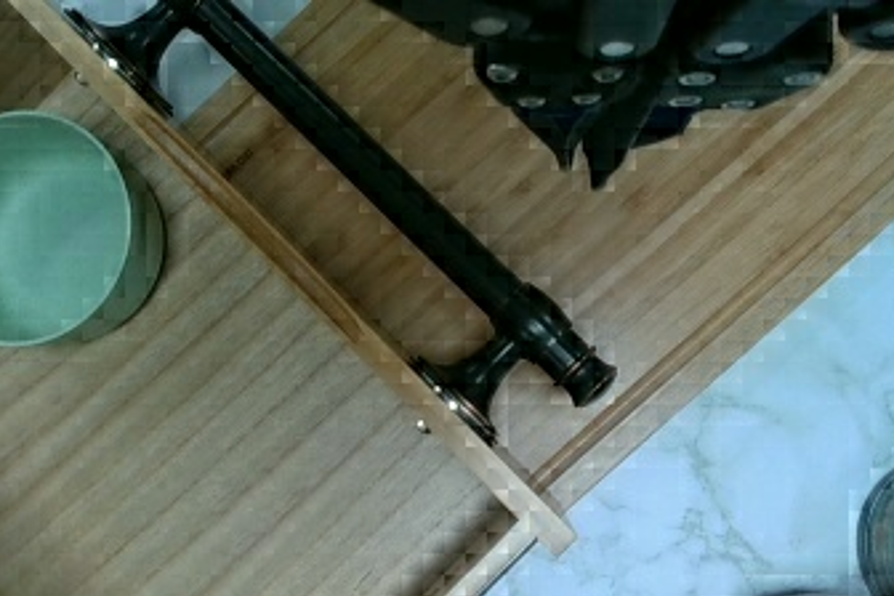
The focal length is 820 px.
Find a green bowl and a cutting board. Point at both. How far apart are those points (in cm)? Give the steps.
Green bowl: at (27, 227), depth ≈ 43.6 cm
Cutting board: at (701, 267), depth ≈ 42.6 cm
Difference in the image plane ≈ 35.4 cm
Depth difference = 43.6 - 42.6 = 1.0 cm
Total distance = sqrt(difference in the image plane^2 + depth difference^2) = sqrt(35.4^2 + 1.0^2) = 35.4 cm
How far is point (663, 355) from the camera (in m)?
0.42
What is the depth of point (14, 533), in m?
0.43
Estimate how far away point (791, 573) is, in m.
0.42
